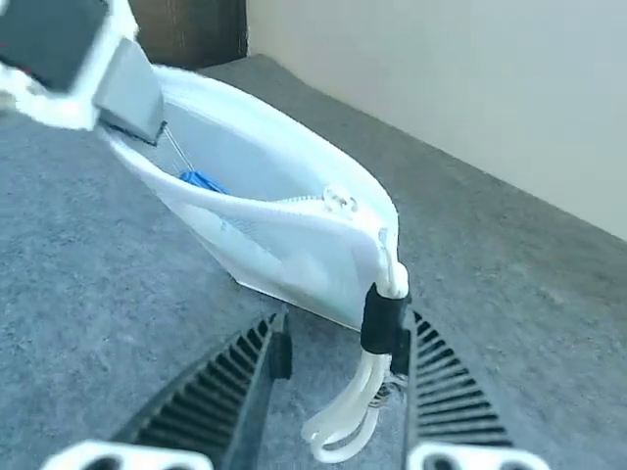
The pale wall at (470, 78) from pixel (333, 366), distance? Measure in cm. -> 33.8 cm.
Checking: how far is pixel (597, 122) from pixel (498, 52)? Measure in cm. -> 11.4 cm.
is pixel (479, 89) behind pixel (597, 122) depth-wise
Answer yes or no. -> Yes.
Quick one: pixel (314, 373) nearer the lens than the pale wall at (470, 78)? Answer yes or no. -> Yes.
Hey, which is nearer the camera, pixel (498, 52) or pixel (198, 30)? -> Pixel (498, 52).
